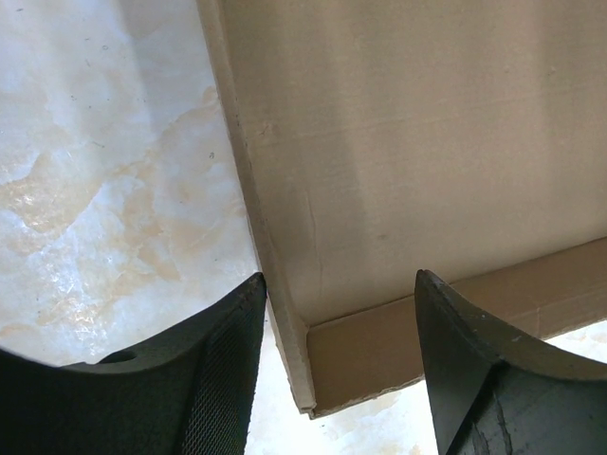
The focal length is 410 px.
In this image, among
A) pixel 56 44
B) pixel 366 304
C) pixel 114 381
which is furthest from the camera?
pixel 366 304

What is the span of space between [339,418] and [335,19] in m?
0.215

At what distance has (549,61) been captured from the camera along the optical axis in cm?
20.7

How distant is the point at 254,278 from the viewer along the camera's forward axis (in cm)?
14.0

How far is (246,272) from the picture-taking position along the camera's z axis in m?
0.205

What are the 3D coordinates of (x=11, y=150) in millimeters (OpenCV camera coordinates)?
(-114, -30, 172)

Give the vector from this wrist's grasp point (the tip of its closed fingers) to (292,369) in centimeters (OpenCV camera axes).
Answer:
(-1.9, 3.6, 1.2)

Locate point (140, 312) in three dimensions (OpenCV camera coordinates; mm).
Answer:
(-76, 40, 200)

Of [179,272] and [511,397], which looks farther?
[179,272]

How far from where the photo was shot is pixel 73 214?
18.3 cm

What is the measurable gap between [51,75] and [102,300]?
3.80 inches

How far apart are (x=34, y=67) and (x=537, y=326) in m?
0.243

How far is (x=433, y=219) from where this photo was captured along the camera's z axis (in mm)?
217

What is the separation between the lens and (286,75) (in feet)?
0.602

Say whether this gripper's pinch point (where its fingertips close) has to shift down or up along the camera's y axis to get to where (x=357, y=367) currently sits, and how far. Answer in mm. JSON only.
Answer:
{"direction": "down", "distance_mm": 43}

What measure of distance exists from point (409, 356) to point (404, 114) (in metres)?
0.116

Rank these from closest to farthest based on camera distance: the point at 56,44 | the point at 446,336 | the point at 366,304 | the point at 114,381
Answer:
the point at 114,381
the point at 446,336
the point at 56,44
the point at 366,304

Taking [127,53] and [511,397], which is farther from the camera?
[127,53]

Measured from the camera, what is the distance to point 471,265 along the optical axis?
0.753 feet

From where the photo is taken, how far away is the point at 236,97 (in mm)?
179

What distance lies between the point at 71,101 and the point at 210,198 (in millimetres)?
65

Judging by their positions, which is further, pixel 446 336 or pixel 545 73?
pixel 545 73

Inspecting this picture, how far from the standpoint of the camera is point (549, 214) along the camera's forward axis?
0.233 metres

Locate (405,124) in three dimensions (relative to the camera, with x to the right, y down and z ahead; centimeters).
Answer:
(5.1, -5.1, 20.0)

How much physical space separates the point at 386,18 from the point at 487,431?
176 millimetres

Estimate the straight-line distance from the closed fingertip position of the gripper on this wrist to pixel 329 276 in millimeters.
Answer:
63

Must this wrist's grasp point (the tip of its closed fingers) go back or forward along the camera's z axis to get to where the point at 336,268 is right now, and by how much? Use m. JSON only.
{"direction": "forward", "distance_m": 0.063}
